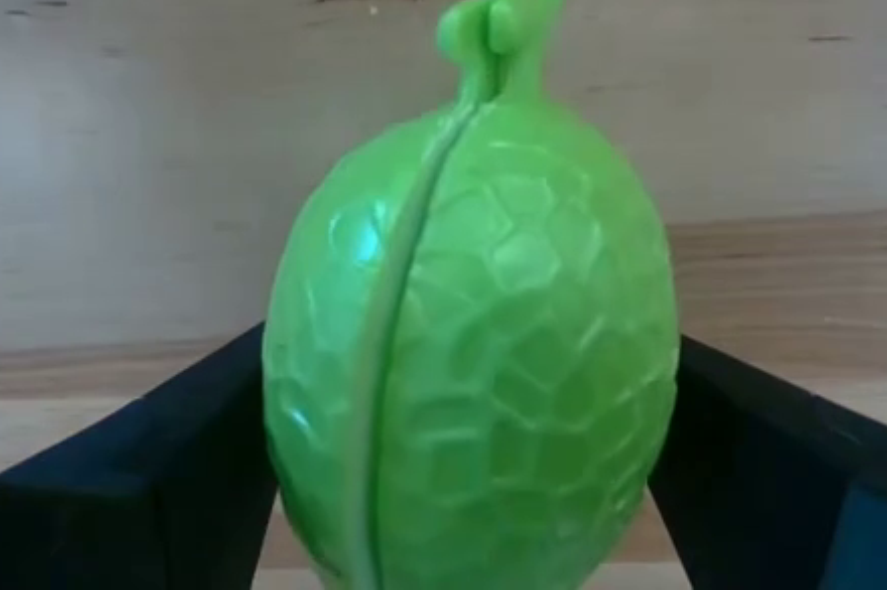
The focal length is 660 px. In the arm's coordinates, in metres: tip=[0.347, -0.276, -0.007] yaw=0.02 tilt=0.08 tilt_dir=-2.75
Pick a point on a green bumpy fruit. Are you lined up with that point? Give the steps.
Green bumpy fruit: pixel (470, 391)
Going straight down, the gripper lands at: (457, 341)
Gap right in the picture ≈ 0.000 m
Gap up in the picture ≈ 0.017 m, ignoring height (the point only appears below the landing spot because of the viewpoint)
Picture right, in the arm's axes = (cos(yaw), sin(yaw)) = (cos(0.02), sin(0.02)) = (1.000, 0.020)
Picture up, in the arm's axes = (-sin(yaw), cos(yaw)) = (-0.020, 1.000)
Move = gap right · picture right + gap up · picture up = 0.000 · (1.000, 0.020) + 0.017 · (-0.020, 1.000) = (0.000, 0.017) m
New position = tip + move = (0.347, -0.276) + (0.000, 0.017) = (0.347, -0.259) m
Distance to move = √(0.000² + 0.017²) = 0.017 m
Lined up (within 0.02 m)? 0.017 < 0.02, so yes
